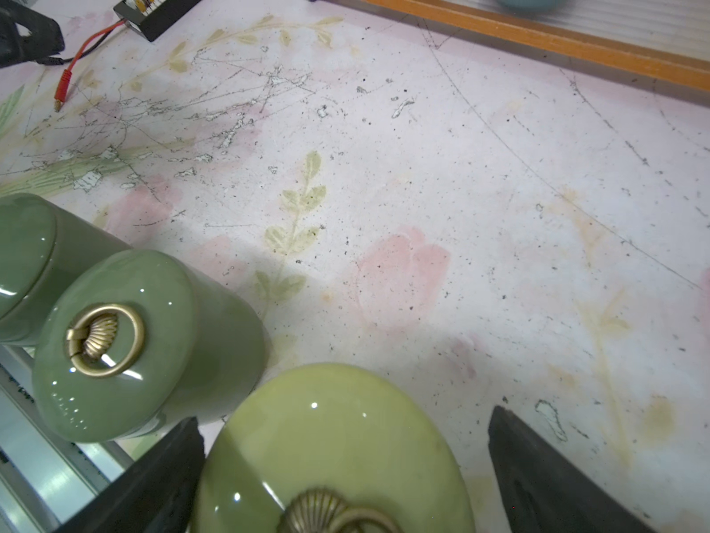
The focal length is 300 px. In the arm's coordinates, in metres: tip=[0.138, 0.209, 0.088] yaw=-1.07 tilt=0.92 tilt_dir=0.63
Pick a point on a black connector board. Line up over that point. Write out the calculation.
Black connector board: at (151, 21)
Spot straight below the gripper: (346, 430)
Error right in the picture: about -0.230 m
Error up in the picture: about 0.372 m
Picture right, in the arm's axes = (cos(yaw), sin(yaw)) = (cos(-1.07), sin(-1.07)) = (0.480, -0.877)
Picture up, in the arm's axes = (-sin(yaw), cos(yaw)) = (0.877, 0.480)
Move = error right * picture right + error up * picture up = -0.230 * (0.480, -0.877) + 0.372 * (0.877, 0.480) = (0.216, 0.380) m
Target = tip + move = (0.138, 0.209) + (0.216, 0.380) = (0.354, 0.589) m
Length of the move = sqrt(0.216^2 + 0.380^2) = 0.437 m
Lined up before the move (within 0.02 m)? 0.437 >= 0.02, so no
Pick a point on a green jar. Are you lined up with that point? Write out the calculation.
Green jar: at (4, 258)
Spot straight below the gripper: (346, 430)
Error right in the picture: about -0.171 m
Error up in the picture: about 0.069 m
Picture right, in the arm's axes = (cos(yaw), sin(yaw)) = (cos(-1.07), sin(-1.07)) = (0.480, -0.877)
Picture up, in the arm's axes = (-sin(yaw), cos(yaw)) = (0.877, 0.480)
Move = error right * picture right + error up * picture up = -0.171 * (0.480, -0.877) + 0.069 * (0.877, 0.480) = (-0.022, 0.183) m
Target = tip + move = (0.138, 0.209) + (-0.022, 0.183) = (0.116, 0.392) m
Length of the move = sqrt((-0.022)^2 + 0.183^2) = 0.184 m
Lined up (within 0.02 m)? 0.184 >= 0.02, so no
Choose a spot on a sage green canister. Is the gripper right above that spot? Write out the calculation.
Sage green canister: at (151, 348)
Spot straight below the gripper: (346, 430)
Error right in the picture: about -0.072 m
Error up in the picture: about 0.025 m
Picture right, in the arm's axes = (cos(yaw), sin(yaw)) = (cos(-1.07), sin(-1.07)) = (0.480, -0.877)
Picture up, in the arm's axes = (-sin(yaw), cos(yaw)) = (0.877, 0.480)
Move = error right * picture right + error up * picture up = -0.072 * (0.480, -0.877) + 0.025 * (0.877, 0.480) = (-0.013, 0.075) m
Target = tip + move = (0.138, 0.209) + (-0.013, 0.075) = (0.125, 0.284) m
Length of the move = sqrt((-0.013)^2 + 0.075^2) = 0.076 m
Lined up (within 0.02 m)? 0.076 >= 0.02, so no
